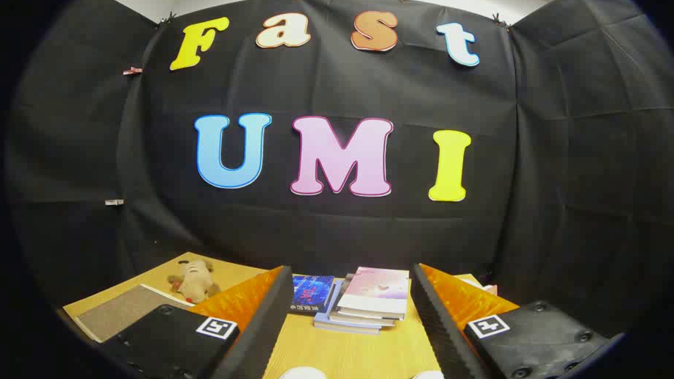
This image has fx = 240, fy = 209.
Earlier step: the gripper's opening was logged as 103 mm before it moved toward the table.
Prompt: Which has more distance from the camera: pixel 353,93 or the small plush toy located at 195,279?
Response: Pixel 353,93 is further.

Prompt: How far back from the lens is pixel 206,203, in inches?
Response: 35.6 in, roughly.

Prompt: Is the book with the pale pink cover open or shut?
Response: The book with the pale pink cover is shut.

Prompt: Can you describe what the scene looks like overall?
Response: A gripper with dark fingers and orange parts reaches over a light wooden table. On the table are a stack of books and a small brown plush toy. Behind it hangs a black curtain with colorful letters on it.

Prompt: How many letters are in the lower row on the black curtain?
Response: There are three letters in the lower row.

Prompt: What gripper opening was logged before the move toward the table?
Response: The logged gripper opening was 103 mm.

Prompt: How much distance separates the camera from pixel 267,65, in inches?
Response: Maybe 32.2 in.

